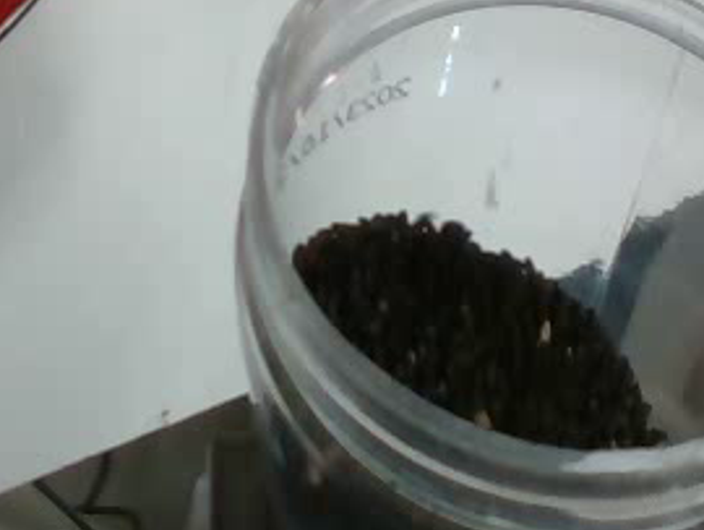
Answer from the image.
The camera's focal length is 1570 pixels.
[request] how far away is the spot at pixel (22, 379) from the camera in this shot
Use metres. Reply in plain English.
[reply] The distance between the lens and the spot at pixel (22, 379) is 0.370 m.
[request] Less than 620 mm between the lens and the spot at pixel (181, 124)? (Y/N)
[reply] Y.
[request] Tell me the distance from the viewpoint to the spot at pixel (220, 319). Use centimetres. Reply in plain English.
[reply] The z-distance from the camera to the spot at pixel (220, 319) is 43.7 cm.
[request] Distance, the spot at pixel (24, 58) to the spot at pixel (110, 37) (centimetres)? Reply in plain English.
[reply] The direct distance between the spot at pixel (24, 58) and the spot at pixel (110, 37) works out to 2.7 cm.
